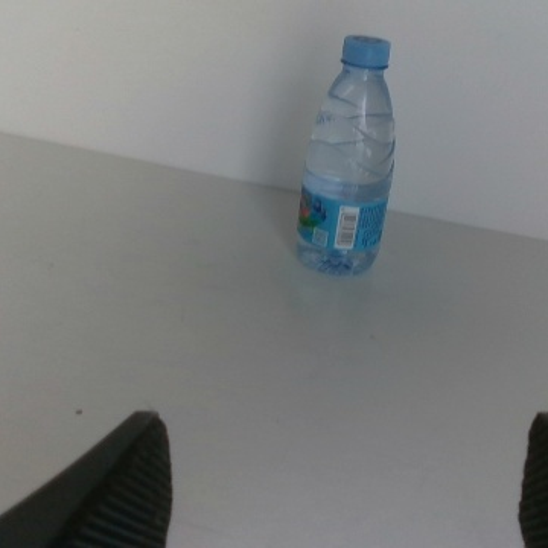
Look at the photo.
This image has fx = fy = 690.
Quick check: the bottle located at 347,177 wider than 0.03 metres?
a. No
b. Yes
b.
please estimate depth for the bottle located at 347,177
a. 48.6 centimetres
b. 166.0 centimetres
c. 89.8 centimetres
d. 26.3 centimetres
a.
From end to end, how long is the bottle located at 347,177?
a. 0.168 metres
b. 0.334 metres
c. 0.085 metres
a.
